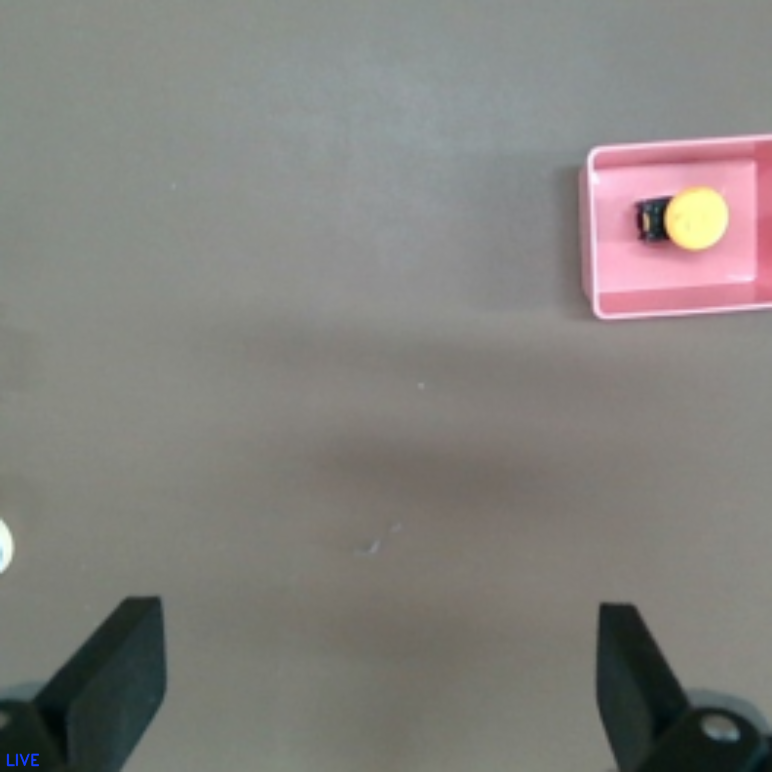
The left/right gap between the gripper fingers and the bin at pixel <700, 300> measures 0.194 meters right.
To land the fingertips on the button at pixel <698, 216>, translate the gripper 0.175 meters right, 0.109 meters up and 0.303 meters forward.
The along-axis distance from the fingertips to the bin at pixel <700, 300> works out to 0.347 meters.
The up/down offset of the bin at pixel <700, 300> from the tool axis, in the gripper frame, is 0.055 meters up.
